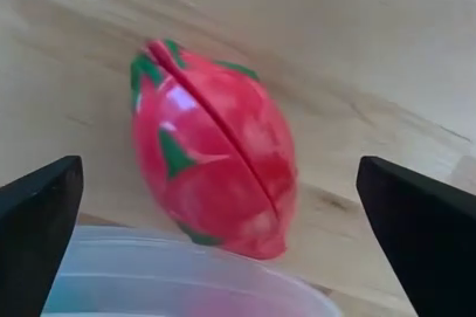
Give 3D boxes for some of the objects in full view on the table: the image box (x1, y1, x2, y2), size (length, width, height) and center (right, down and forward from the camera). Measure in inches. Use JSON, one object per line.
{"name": "red toy dragon fruit", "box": [131, 40, 296, 259], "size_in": [2.6, 2.0, 1.8], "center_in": [-0.4, -0.2, 5.1]}

